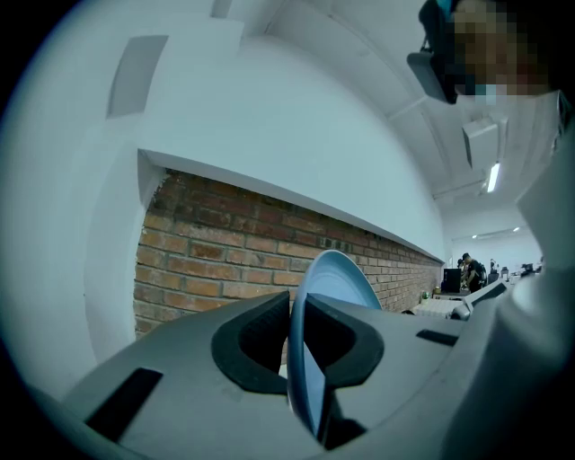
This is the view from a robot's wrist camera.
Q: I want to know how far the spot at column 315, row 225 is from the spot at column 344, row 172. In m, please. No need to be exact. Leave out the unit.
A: 0.26
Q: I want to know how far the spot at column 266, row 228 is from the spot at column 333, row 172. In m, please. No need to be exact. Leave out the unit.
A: 0.34
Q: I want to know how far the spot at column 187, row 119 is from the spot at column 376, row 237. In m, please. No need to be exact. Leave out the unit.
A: 1.12
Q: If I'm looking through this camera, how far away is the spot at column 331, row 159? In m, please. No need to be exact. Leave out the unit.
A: 0.50
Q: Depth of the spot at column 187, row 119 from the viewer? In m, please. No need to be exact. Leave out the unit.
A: 0.27
